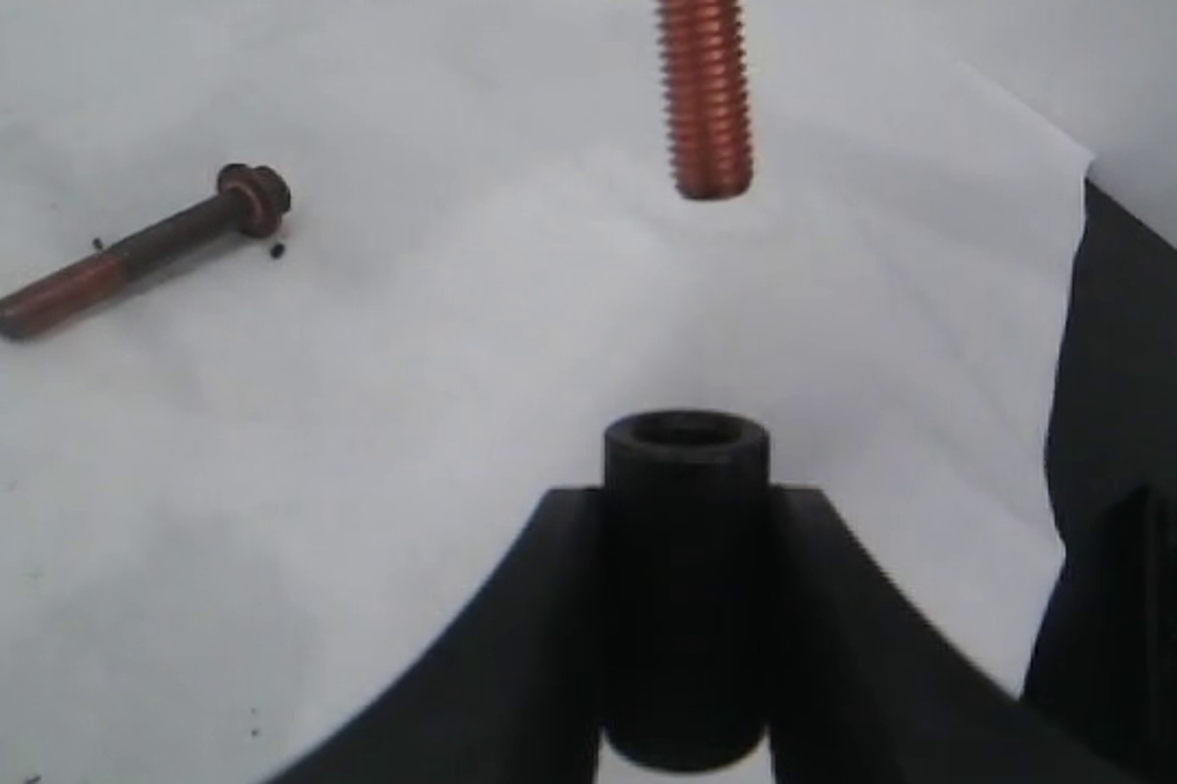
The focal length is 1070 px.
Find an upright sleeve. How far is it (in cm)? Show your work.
Pixel: (688, 616)
Opposite edges: (685, 411), (685, 771)
Apparent span = 771 - 411 = 360 px
True span ≈ 3.6 cm
Depth = focal length · true span / apparent span = 1070 · 3.6 / 360 = 10.7 cm
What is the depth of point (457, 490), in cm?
25.6
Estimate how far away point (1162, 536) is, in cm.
38.6
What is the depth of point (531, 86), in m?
0.387
